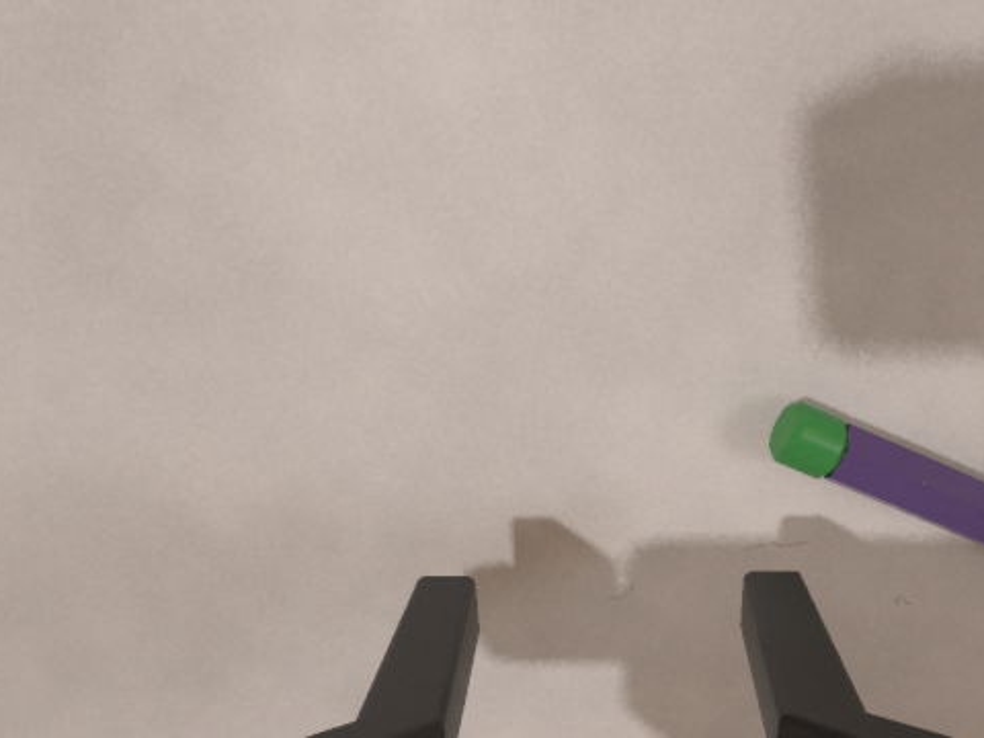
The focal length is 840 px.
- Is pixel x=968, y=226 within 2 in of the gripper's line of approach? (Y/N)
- N
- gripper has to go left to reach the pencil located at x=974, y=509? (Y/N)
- N
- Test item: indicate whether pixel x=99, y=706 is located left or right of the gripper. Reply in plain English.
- In the photo, pixel x=99, y=706 is found to the left of the gripper.
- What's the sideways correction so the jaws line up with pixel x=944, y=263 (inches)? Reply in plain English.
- Centering the tool tip on pixel x=944, y=263 calls for a sideways translation of 1.9 in to the right.
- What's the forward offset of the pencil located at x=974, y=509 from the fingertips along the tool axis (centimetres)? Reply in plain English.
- The forward distance from the fingertips along the gripper's axis to the pencil located at x=974, y=509 is 1.5 cm.
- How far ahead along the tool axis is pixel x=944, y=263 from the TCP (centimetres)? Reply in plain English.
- Along where the gripper points, the separation between its tips and pixel x=944, y=263 is 2.4 cm.
